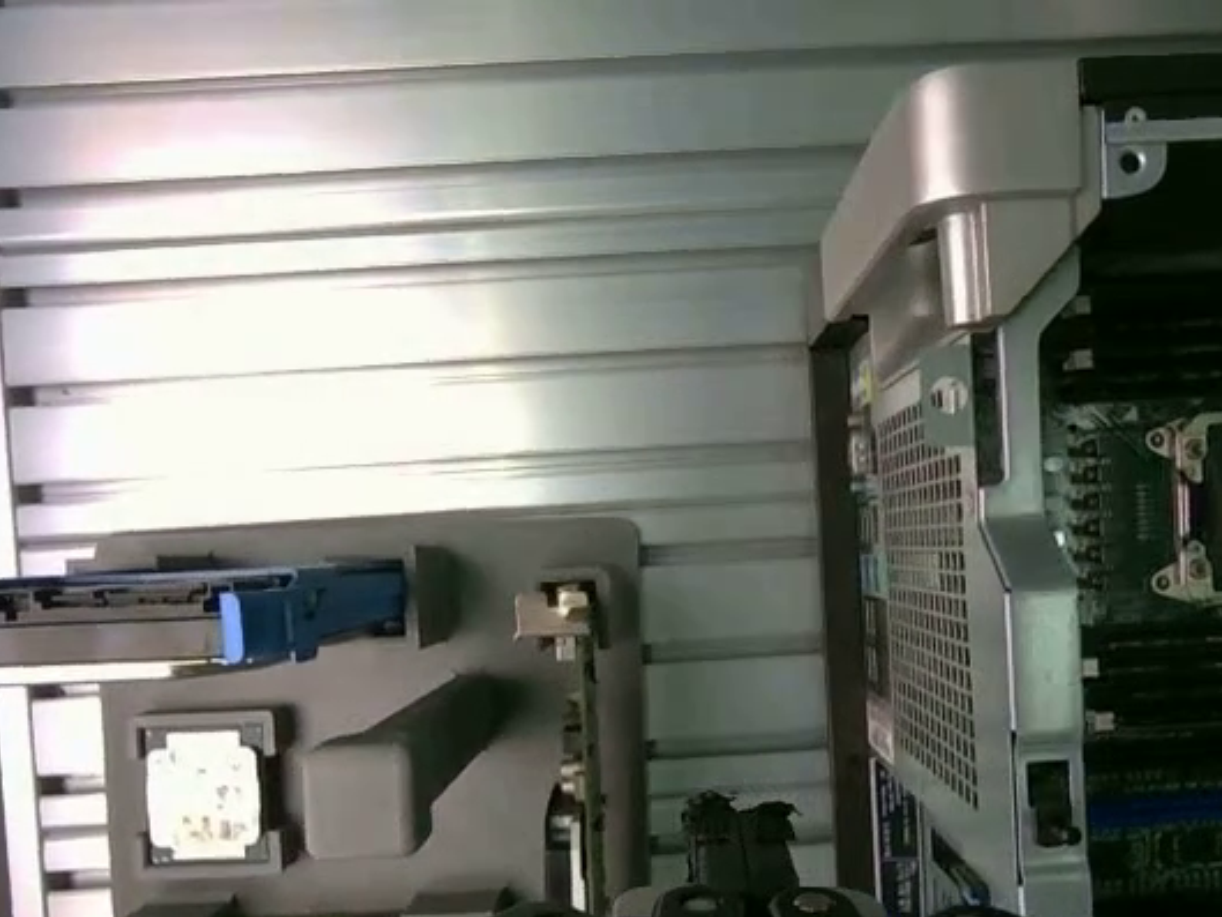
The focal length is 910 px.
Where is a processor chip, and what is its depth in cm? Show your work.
Position in the image: (204, 784)
Edges: (201, 729), (206, 861)
Size in the image = sqrt((206 - 201)^2 + (861 - 729)^2) = 132 px
Real size ≈ 5.1 cm
Distance from the camera = focal length * real size / size in the image = 910 * 5.1 / 132 = 35.2 cm
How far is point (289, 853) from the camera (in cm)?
35.7
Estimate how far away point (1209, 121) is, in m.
0.20
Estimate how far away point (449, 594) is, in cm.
36.1
